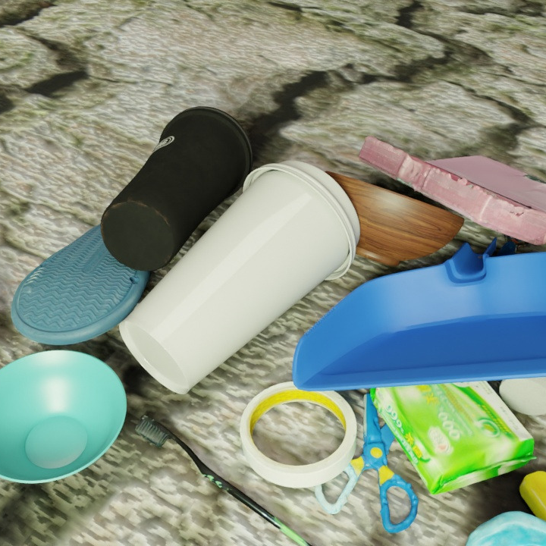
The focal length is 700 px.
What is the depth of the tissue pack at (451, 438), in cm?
57.0
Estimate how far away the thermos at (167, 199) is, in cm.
69.7
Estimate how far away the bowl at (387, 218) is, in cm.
70.6
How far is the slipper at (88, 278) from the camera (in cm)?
66.0
